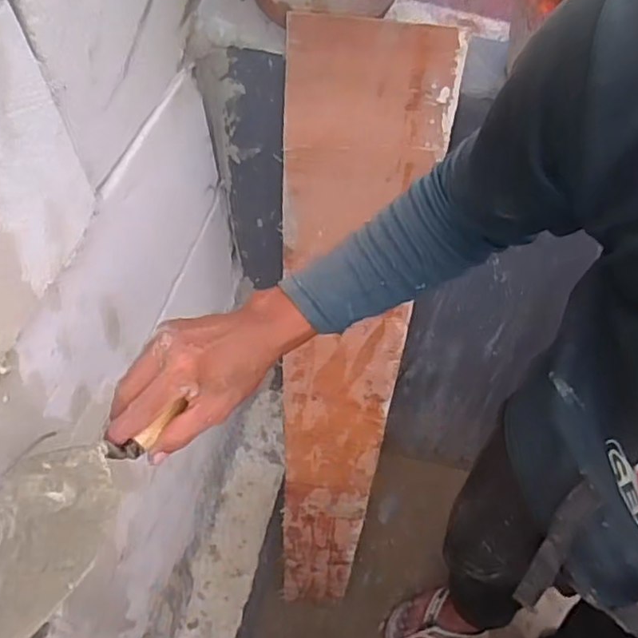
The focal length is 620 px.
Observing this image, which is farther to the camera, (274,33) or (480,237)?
(274,33)

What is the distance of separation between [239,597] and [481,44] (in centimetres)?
99.3

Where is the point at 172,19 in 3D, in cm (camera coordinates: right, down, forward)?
(-15.9, -32.7, 66.9)

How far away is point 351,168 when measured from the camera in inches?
28.31

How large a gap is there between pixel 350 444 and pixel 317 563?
1.139 ft

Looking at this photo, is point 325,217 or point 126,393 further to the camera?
point 325,217

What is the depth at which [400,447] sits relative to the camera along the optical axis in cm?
147.3

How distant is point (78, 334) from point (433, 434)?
93.3 cm

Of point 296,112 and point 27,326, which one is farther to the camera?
point 296,112

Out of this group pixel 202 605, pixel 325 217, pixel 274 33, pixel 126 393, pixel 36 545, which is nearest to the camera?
pixel 36 545

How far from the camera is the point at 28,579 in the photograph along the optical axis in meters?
0.412

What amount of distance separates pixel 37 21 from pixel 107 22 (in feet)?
0.358

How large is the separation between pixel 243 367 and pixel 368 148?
34.3 centimetres

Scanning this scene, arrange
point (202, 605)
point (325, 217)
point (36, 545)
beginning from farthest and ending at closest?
1. point (202, 605)
2. point (325, 217)
3. point (36, 545)

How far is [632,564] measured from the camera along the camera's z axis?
483mm

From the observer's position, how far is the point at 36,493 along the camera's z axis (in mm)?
440

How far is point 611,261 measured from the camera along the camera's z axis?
304 mm

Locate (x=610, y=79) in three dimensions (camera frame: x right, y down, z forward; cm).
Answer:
(11.6, -9.5, 23.6)

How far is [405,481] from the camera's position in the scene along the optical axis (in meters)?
1.493

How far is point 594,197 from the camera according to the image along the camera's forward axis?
11.10 inches

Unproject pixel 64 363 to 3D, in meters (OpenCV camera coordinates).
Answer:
(-0.222, 0.038, 0.559)

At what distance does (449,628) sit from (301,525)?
1.298 feet

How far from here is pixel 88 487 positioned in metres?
0.435
